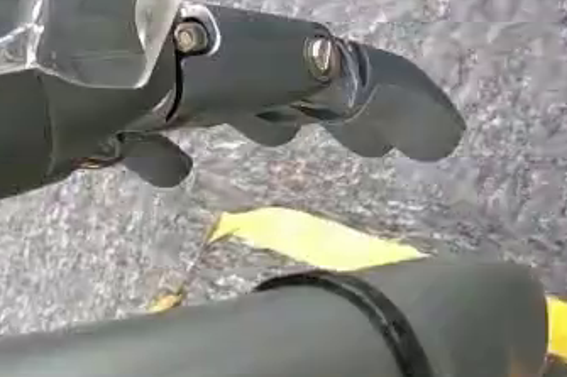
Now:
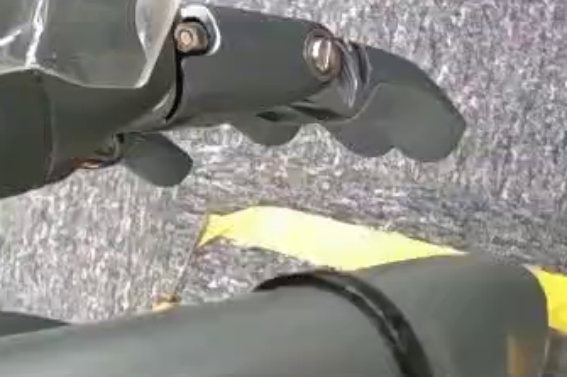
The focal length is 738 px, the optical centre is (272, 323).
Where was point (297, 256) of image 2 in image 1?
[305, 260]
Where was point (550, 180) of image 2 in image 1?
out of view
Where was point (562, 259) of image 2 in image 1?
out of view
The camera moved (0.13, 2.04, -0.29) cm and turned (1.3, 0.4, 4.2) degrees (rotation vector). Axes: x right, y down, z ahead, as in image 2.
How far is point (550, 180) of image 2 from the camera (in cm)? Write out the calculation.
Match in image 1: out of view, so can't triangulate
Depth ≈ 61.2 cm
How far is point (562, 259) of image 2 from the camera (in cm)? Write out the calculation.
Match in image 1: out of view, so can't triangulate
Depth ≈ 61.2 cm
